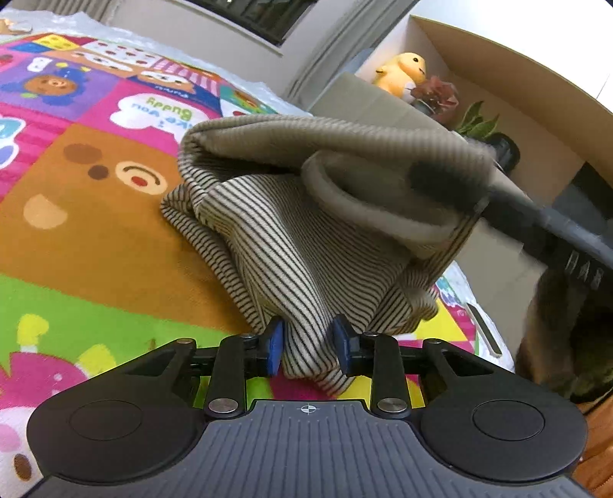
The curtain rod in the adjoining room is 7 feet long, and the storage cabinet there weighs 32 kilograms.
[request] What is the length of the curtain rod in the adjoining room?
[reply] 7 feet
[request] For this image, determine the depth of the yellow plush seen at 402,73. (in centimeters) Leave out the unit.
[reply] 122
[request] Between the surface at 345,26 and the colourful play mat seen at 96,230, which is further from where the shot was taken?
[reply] surface at 345,26
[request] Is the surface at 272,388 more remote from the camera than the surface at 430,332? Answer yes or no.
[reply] No.
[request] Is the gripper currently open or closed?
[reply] Partly open, with fabric between the fingertips
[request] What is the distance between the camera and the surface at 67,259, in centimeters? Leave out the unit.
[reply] 12
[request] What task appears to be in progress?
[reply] A striped piece of fabric appears to be being handled or folded on a colourful surface.
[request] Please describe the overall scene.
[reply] A black gripper with blue on its fingers is positioned at a striped piece of fabric lying on a colourful surface printed with cartoon animals. Another dark arm-like device extends in from the right. In the background there are a yellow duck-like figure, a plant and a pale wall with a window.
